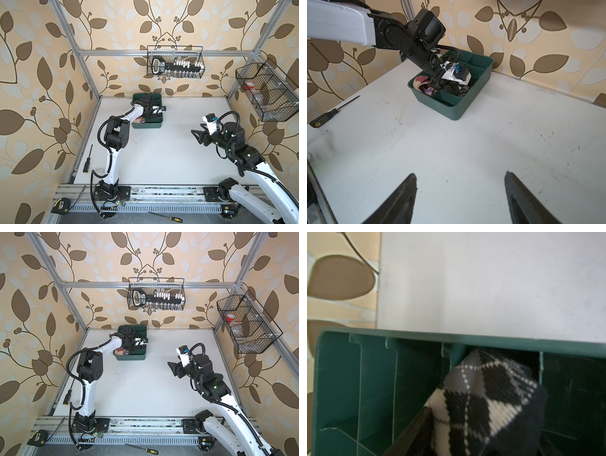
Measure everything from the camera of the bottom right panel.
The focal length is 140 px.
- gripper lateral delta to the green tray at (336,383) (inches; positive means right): -7
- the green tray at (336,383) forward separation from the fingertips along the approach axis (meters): 0.07
